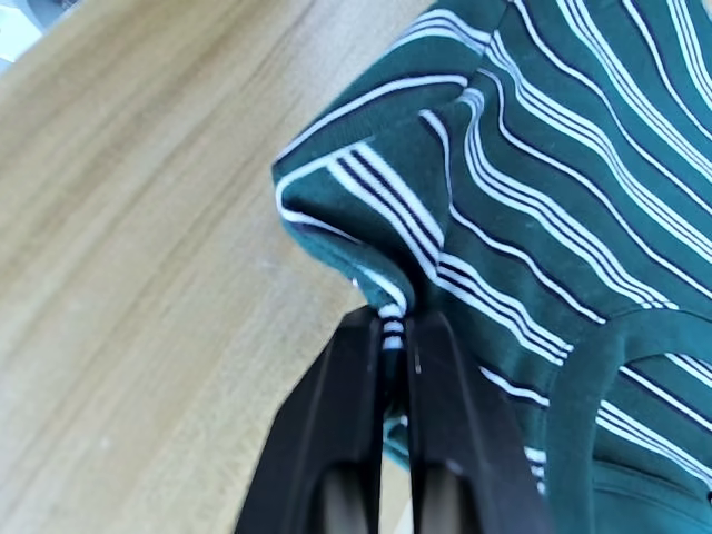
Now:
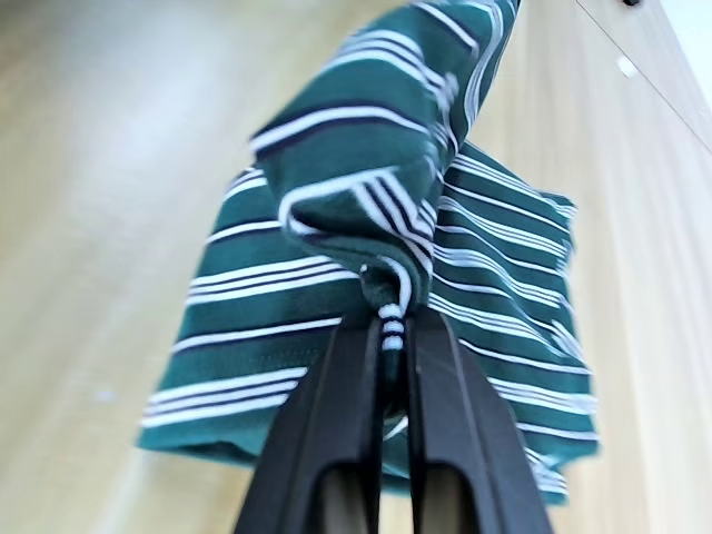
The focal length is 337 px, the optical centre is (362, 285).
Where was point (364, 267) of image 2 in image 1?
moved
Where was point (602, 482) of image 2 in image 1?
out of view
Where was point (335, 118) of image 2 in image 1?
moved
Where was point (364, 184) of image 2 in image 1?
moved
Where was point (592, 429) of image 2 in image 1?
out of view
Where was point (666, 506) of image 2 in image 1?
out of view
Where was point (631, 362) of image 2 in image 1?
out of view
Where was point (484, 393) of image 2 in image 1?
on the gripper
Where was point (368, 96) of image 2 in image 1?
moved
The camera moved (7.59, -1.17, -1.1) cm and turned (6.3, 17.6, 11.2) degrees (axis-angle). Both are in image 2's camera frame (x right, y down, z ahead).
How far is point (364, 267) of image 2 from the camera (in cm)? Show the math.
Match in image 1: it moved, so can't triangulate
Depth by eye ≈ 8.8 cm
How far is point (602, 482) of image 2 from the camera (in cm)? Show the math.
Match in image 1: out of view, so can't triangulate
Depth by eye ≈ 22.6 cm
